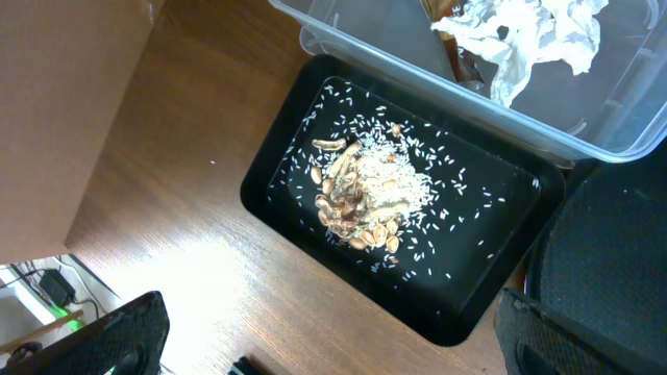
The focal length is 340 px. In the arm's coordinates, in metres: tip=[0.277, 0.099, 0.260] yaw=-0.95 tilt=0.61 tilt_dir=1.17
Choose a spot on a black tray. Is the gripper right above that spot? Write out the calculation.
Black tray: at (439, 301)
Spot straight below the gripper: (421, 235)
Error right in the picture ≈ 0.018 m
Error up in the picture ≈ -0.066 m
Picture right, in the arm's axes = (cos(yaw), sin(yaw)) = (cos(-0.95), sin(-0.95)) = (0.582, -0.813)
Picture up, in the arm's axes = (-sin(yaw), cos(yaw)) = (0.813, 0.582)
Move = error right · picture right + error up · picture up = 0.018 · (0.582, -0.813) + (-0.066) · (0.813, 0.582) = (-0.043, -0.053) m
Goal = tip + move = (0.277, 0.099) + (-0.043, -0.053) = (0.234, 0.046) m
Length of the move = √((-0.043)² + (-0.053)²) = 0.068 m
Lined up (within 0.02 m)? 0.068 ≥ 0.02, so no
